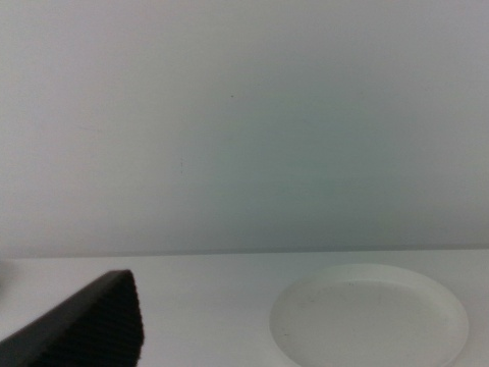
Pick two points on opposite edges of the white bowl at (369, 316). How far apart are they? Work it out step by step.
True size ≈ 19.7 cm
Edge pixels: (270, 315), (466, 315)
Apparent size = 466 − 270 = 196 px
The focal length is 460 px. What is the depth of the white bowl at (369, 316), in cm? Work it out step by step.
Distance from the camera = focal length × true size / apparent size = 460 × 19.7 / 196 = 46.2 cm
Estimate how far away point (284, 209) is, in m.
0.656
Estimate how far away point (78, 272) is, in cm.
59.4
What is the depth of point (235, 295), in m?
0.528
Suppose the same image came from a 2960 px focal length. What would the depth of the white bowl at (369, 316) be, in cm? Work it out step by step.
Distance from the camera = focal length × true size / apparent size = 2960 × 19.7 / 196 = 297.5 cm
